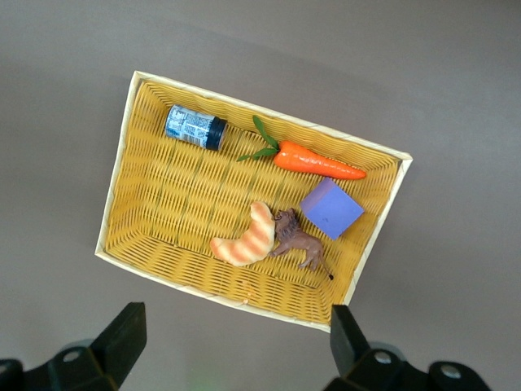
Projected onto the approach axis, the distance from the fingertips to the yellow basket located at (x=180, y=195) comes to thirty-five centimetres.
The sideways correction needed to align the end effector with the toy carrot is six centimetres right.
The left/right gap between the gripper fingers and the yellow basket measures twelve centimetres left.
